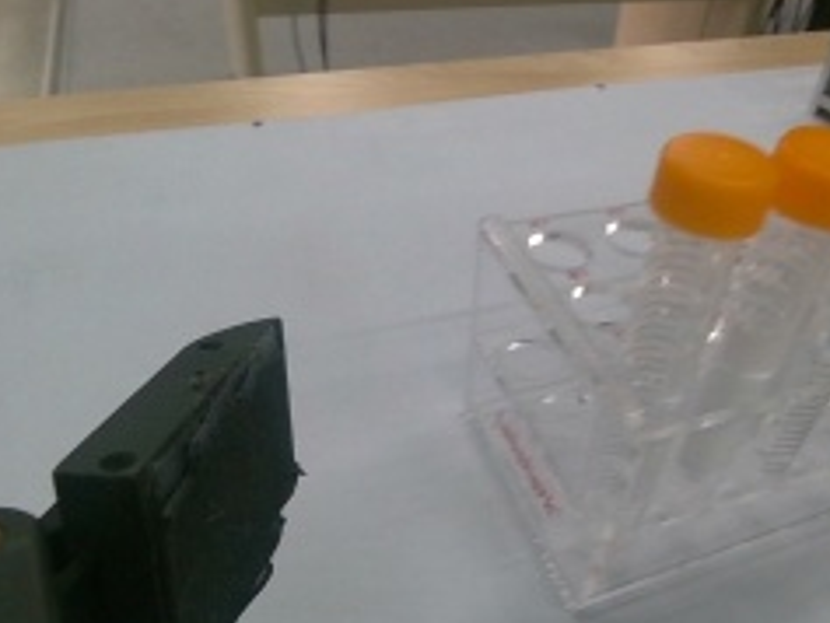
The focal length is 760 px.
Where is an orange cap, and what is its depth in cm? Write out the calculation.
Pixel: (716, 169)
Opposite edges: (660, 168), (767, 203)
Apparent size = √((767 - 660)² + (203 - 168)²) = 113 px
Physical size ≈ 1.9 cm
Distance from the camera = focal length · physical size / apparent size = 760 · 1.9 / 113 = 12.8 cm
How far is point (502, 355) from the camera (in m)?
0.224
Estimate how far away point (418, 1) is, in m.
1.513
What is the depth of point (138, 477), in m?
0.063
